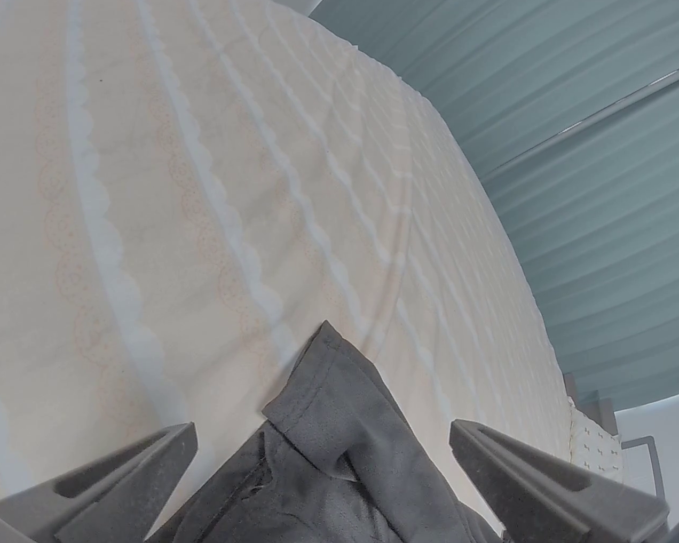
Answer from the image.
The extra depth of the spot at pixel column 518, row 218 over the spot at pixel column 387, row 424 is 46.7 in.
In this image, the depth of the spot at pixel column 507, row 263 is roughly 33.3 in.
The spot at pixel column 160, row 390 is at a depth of 4.1 in.
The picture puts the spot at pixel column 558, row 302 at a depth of 51.9 in.
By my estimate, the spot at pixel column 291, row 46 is 14.7 in from the camera.
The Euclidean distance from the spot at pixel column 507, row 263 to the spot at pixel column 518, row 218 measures 27.0 in.
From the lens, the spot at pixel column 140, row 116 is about 5.9 in away.
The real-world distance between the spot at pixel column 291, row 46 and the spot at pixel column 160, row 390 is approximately 19.5 in.
